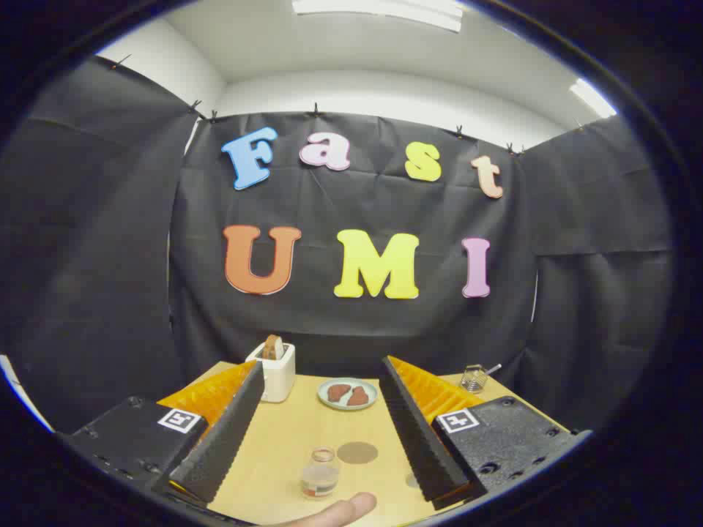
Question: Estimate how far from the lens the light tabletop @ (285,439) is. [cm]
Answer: About 41 centimeters

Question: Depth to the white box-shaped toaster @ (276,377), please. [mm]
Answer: About 573 millimeters

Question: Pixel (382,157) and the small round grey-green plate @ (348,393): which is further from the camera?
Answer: Pixel (382,157)

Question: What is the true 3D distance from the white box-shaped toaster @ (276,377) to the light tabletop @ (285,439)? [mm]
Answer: About 214 millimeters

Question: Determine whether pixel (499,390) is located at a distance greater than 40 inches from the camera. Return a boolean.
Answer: False

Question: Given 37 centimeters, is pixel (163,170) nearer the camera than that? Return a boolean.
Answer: False

